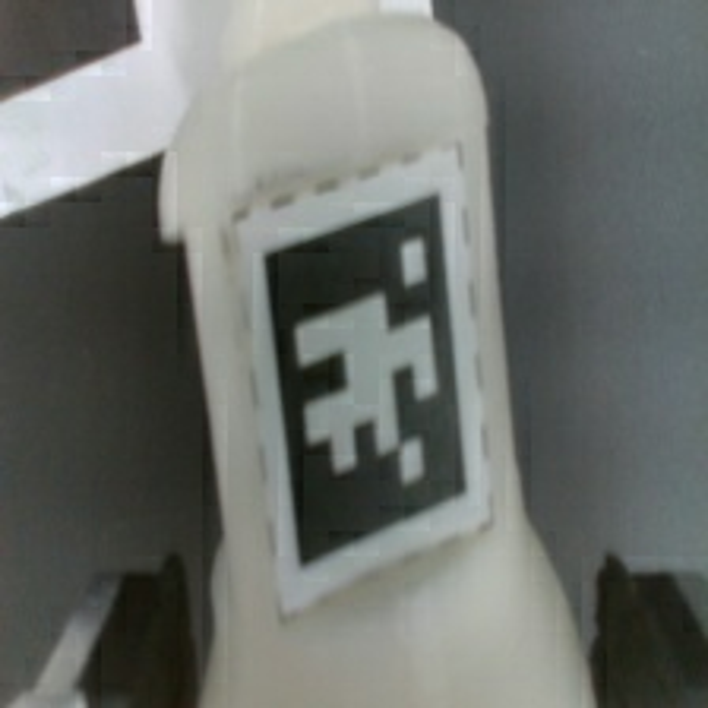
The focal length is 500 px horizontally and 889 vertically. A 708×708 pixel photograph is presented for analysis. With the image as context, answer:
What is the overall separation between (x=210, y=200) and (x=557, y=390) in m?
0.07

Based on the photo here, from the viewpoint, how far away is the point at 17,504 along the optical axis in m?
0.10

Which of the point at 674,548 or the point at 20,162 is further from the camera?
the point at 674,548

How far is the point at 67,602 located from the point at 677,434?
13.2 cm

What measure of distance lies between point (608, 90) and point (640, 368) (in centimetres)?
3.3

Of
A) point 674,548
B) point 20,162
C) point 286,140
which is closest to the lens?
point 286,140

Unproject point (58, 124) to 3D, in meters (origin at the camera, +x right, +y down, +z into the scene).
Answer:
(-0.054, -0.022, 0.089)

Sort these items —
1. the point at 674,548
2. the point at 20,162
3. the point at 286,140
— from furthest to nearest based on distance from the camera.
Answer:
the point at 674,548
the point at 20,162
the point at 286,140

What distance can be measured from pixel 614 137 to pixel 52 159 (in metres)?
0.10

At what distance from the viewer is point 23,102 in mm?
88

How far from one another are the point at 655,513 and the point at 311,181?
92mm

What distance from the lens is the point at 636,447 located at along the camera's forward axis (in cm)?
10.7

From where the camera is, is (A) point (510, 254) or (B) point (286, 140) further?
(A) point (510, 254)

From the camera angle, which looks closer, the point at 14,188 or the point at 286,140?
the point at 286,140

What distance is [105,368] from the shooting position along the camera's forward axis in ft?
0.32

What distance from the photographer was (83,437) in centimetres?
10.0

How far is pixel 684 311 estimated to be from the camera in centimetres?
10.3

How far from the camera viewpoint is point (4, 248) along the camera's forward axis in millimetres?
93

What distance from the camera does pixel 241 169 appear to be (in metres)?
0.06

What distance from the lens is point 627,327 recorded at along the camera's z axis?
0.10 meters

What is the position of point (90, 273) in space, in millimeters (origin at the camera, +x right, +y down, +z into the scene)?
(-51, -8, 95)

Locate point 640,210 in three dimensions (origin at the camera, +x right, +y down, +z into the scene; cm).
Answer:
(5.6, -1.5, 10.0)

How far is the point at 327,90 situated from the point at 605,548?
8.7 centimetres
